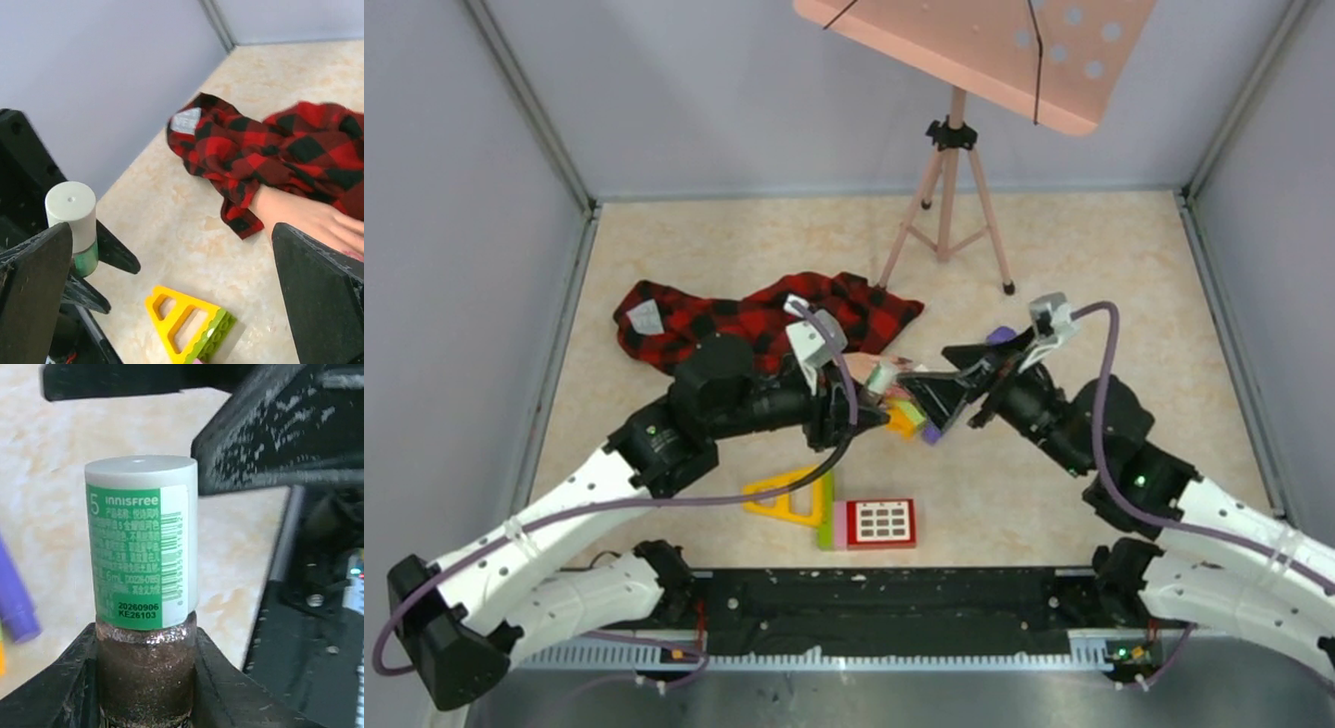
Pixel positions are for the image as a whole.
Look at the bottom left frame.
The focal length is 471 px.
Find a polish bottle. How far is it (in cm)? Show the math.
Position in the image: (145, 687)
Edge pixels: (94, 605), (197, 605)
Size in pixels = 197 - 94 = 103 px
Actual size: about 2.3 cm
Depth = focal length * actual size / size in pixels = 471 * 2.3 / 103 = 10.5 cm
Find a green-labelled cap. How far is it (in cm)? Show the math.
Position in the image: (141, 534)
Edge pixels: (90, 545), (197, 541)
Size in pixels = sqrt((197 - 90)^2 + (545 - 541)^2) = 107 px
Actual size: about 2.2 cm
Depth = focal length * actual size / size in pixels = 471 * 2.2 / 107 = 9.7 cm
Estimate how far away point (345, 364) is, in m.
0.106
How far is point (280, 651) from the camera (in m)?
0.455
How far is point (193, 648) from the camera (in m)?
0.111
